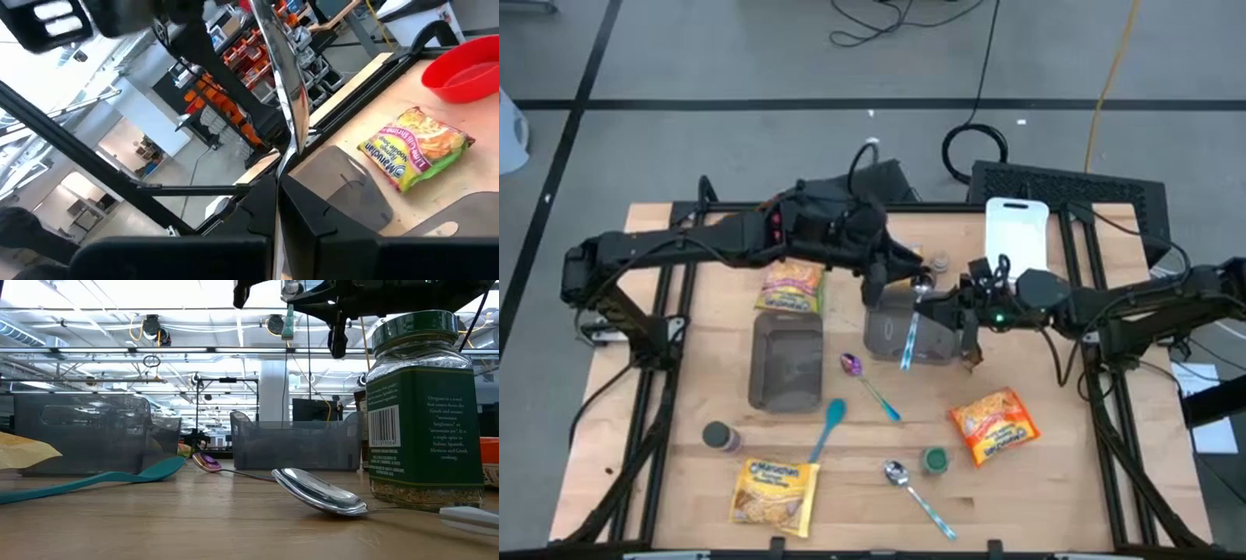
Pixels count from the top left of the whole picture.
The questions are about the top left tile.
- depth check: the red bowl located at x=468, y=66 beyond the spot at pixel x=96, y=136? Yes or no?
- no
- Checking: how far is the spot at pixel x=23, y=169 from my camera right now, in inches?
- ~166.0 in
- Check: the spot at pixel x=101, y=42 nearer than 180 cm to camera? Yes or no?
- no
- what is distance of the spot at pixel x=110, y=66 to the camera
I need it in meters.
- ~4.642 m
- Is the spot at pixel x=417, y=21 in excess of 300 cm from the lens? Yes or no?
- no
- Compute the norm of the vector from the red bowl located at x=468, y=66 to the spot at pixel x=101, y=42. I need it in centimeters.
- ~482.9 cm
